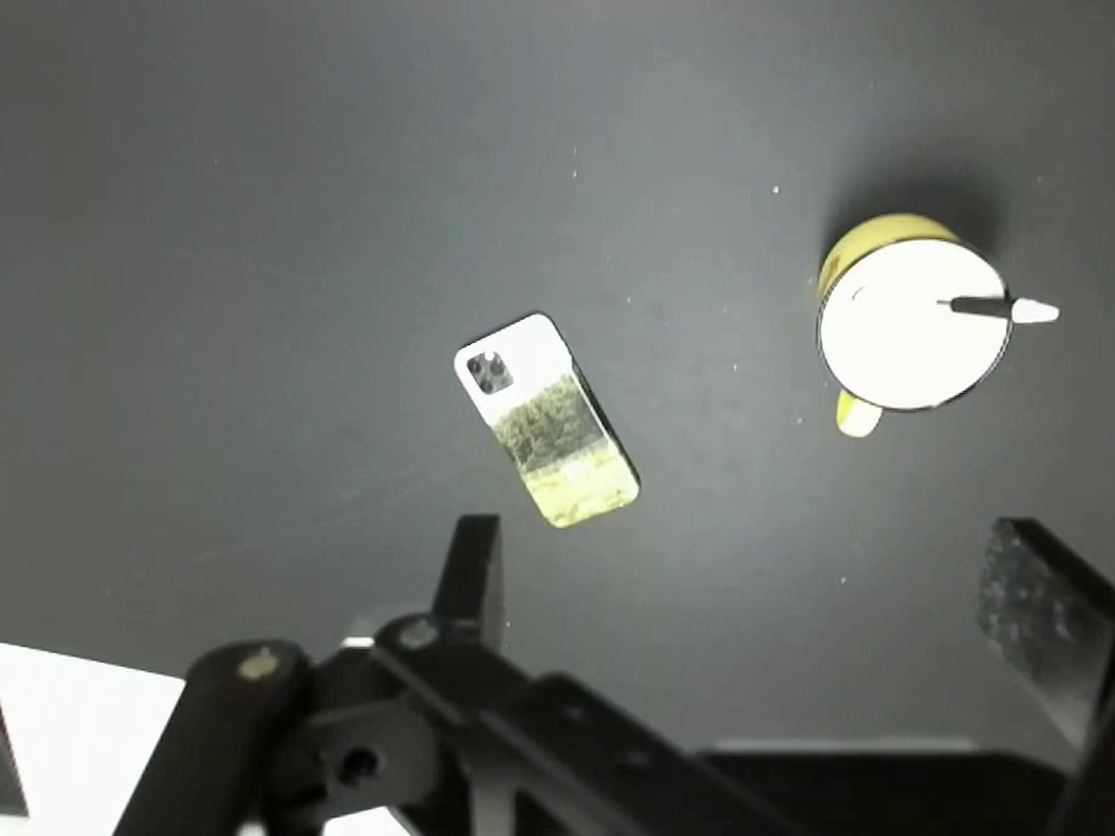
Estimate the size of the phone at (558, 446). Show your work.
Real span ≈ 15.0 cm
Endpoints: (496, 332), (596, 515)
Span in pixels = sqrt((596 - 496)^2 + (515 - 332)^2) = 209 px
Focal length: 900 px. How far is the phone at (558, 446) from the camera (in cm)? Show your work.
Depth = focal length * real span / span in pixels = 900 * 15.0 / 209 = 64.6 cm
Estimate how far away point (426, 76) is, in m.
0.55
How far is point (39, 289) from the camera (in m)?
0.67
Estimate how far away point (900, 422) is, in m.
0.58
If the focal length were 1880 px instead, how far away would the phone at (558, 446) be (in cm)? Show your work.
Depth = focal length * real span / span in pixels = 1880 * 15.0 / 209 = 134.9 cm
